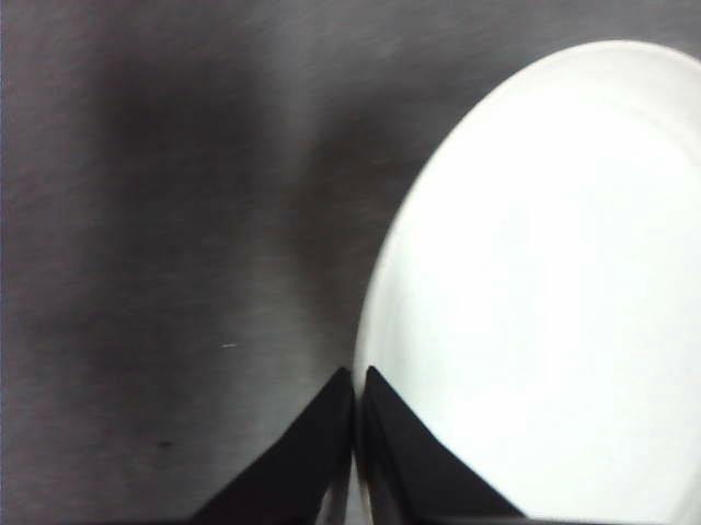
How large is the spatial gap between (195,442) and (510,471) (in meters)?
0.134

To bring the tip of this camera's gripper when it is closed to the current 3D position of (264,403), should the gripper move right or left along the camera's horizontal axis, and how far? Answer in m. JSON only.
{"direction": "left", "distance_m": 0.043}

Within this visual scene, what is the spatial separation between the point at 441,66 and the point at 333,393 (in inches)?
9.01

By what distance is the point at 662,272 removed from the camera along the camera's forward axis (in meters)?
0.168

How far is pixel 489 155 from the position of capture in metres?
0.128

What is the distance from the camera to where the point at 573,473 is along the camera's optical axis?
15.2cm

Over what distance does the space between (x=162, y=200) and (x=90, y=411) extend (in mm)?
93

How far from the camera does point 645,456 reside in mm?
168

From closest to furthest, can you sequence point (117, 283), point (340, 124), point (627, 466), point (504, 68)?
point (627, 466) → point (117, 283) → point (340, 124) → point (504, 68)

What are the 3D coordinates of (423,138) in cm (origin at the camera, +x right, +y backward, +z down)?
(3.5, -27.0, -6.8)

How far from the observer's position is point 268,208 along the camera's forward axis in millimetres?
238

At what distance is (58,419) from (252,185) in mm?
127

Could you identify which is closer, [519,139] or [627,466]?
[519,139]

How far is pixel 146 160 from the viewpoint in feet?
0.737

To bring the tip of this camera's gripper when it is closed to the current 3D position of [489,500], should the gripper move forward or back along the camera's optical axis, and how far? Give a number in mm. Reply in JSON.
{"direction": "back", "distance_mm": 53}

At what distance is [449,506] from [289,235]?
0.182 m

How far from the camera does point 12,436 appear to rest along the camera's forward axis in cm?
19.4

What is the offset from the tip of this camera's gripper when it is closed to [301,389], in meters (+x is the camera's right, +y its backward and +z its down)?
(-0.027, -0.106, 0.029)

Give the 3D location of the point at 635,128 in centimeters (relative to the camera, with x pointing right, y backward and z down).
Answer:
(8.6, -15.5, -4.2)

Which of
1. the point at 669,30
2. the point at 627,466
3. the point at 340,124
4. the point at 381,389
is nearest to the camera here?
the point at 381,389

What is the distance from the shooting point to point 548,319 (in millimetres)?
144

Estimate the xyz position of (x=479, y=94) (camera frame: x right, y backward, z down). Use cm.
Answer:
(6.9, -28.6, -9.7)

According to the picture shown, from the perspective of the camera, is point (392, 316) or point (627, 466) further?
point (627, 466)

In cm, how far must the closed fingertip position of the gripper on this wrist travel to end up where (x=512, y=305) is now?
4.8

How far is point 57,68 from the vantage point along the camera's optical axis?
0.718 ft

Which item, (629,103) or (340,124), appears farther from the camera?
(340,124)

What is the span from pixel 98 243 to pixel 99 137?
0.156 feet
